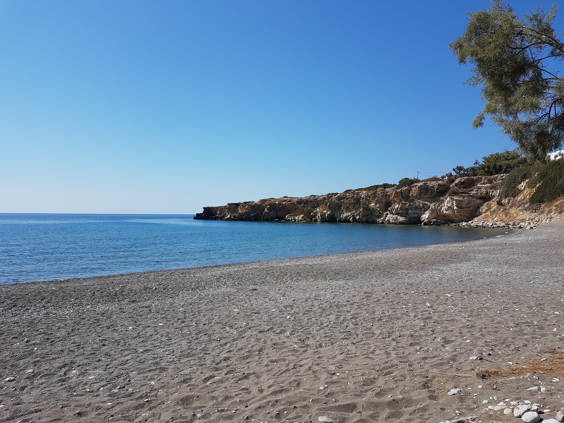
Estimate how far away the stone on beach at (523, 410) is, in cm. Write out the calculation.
Endpoints: (514, 416), (530, 404)
Real size ≈ 21.6 cm
Size in the image = √((530 - 514)² + (416 - 404)²) = 20 px
Focal length ≈ 330 px
Depth = focal length × real size / size in the image = 330 × 21.6 / 20 = 356.4 cm
